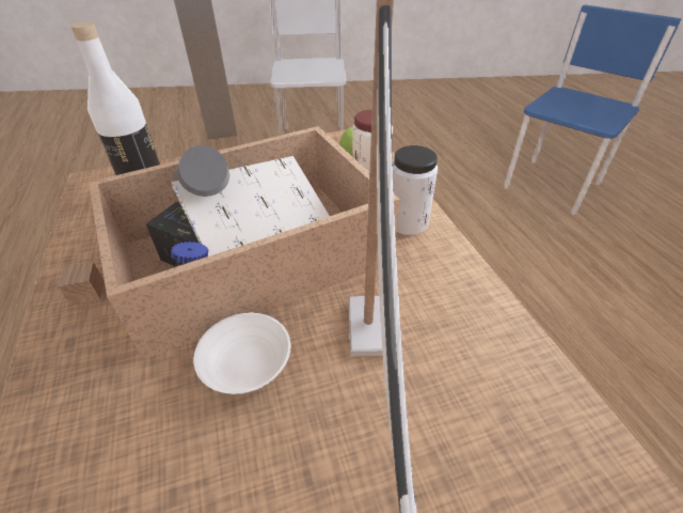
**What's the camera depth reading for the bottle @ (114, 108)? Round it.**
Approx. 64 centimeters.

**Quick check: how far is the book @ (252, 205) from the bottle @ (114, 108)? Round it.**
Approx. 27 centimeters.

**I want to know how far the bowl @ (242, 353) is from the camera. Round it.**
Approx. 53 centimeters.

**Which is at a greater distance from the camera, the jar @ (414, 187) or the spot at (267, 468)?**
The jar @ (414, 187).

